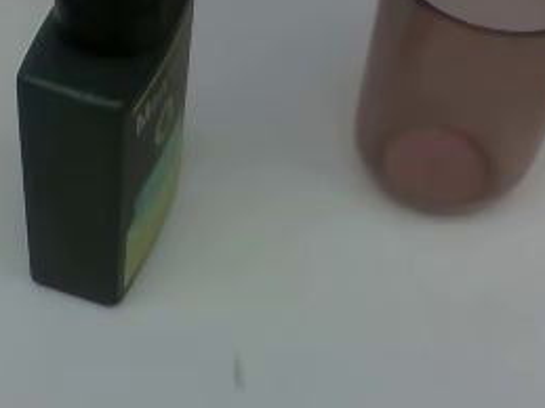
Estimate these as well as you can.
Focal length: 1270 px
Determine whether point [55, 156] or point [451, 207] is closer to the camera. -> point [55, 156]
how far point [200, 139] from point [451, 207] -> 9.3 cm
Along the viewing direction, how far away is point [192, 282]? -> 43.1 cm
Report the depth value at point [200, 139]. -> 47.3 cm
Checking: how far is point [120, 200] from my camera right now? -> 37.0 cm
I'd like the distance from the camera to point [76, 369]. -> 40.4 cm
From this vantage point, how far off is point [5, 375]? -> 39.9 cm
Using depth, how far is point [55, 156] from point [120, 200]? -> 2.4 cm
